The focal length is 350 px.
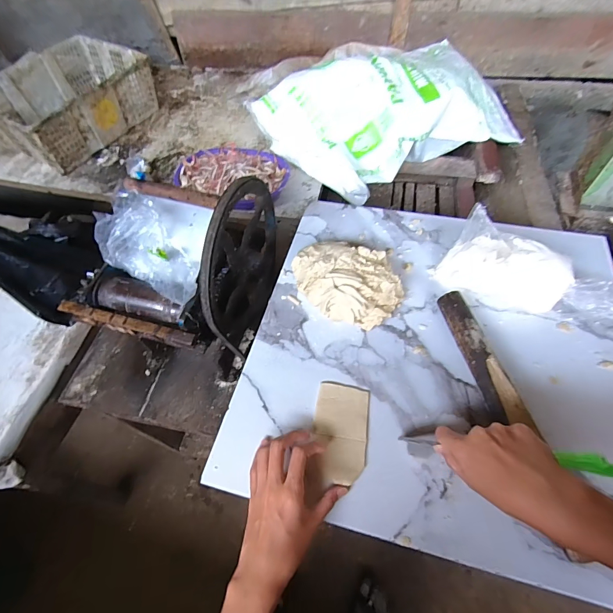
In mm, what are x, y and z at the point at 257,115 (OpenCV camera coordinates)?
(-137, -540, 986)

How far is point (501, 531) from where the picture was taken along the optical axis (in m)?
0.358

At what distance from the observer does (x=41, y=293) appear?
29.35 inches

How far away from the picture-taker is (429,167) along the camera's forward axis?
1074 millimetres

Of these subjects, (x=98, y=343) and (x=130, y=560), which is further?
(x=130, y=560)

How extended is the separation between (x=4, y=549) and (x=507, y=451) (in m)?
1.736

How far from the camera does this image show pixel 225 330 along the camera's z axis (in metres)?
0.569

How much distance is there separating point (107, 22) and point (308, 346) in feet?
5.386

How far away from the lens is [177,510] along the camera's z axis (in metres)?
1.098

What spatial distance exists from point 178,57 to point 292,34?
0.479 meters

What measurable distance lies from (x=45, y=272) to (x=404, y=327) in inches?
28.86

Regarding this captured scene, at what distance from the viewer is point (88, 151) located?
1.091 metres

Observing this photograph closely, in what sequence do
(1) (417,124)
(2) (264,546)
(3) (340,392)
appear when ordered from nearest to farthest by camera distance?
(2) (264,546) < (3) (340,392) < (1) (417,124)

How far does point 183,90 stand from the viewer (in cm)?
131.7

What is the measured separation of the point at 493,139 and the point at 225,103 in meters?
0.887

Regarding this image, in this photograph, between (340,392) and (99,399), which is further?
(99,399)

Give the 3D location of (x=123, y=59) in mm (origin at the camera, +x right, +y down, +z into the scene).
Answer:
(-612, -824, 1164)

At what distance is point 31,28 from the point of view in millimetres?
1434

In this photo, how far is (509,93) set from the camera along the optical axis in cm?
121.8

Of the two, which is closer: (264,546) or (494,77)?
(264,546)

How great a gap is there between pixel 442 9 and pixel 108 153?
1.222 meters

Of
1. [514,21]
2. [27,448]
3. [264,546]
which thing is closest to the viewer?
[264,546]

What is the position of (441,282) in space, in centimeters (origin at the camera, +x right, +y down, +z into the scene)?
(20.7, -3.6, 53.7)
